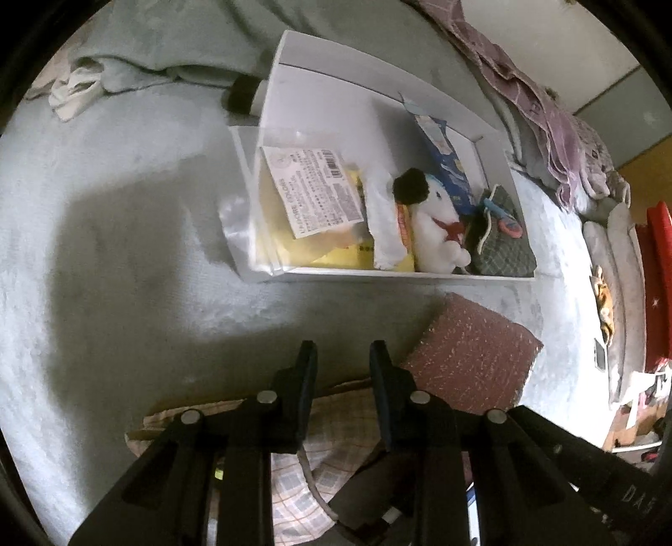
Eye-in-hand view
(1) Is the spot at pixel (254,303) less than 30 centimetres from the camera? Return a boolean.
Solution: true
(2) How far from the camera would you say the spot at pixel (153,193) is? Use centimeters.
Solution: 12.4 centimetres
(3) What depth would a depth sensor at the camera report for the spot at pixel (319,382)? Use centimeters.
Solution: 13.7 centimetres
(4) distance from camera to the spot at pixel (134,171)? Use centimeters.
Solution: 12.0 centimetres
